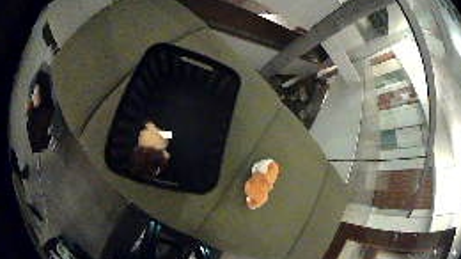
- Compute the depth of the black container at (179,89) in camera coordinates.
A: 79.2 inches
B: 28.6 inches
C: 17.2 inches
D: 47.6 inches
- C
- Can u tell how long the tan plush toy at (259,187) is
A: 64.7 inches
B: 7.8 inches
C: 15.8 inches
D: 32.0 inches
- B
